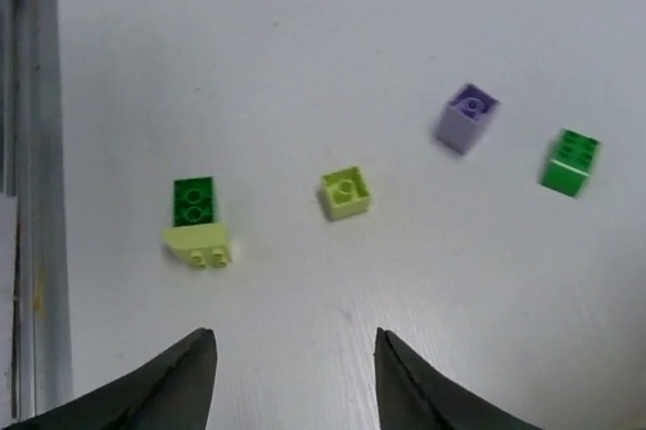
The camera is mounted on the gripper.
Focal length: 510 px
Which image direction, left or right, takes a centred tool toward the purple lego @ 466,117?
right
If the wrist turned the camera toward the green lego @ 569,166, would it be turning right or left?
right
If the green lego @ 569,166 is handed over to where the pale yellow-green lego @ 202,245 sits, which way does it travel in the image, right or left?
left
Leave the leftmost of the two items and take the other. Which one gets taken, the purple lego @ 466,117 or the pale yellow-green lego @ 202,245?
the purple lego
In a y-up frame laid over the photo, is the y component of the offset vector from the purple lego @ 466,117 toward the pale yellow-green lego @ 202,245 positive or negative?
negative
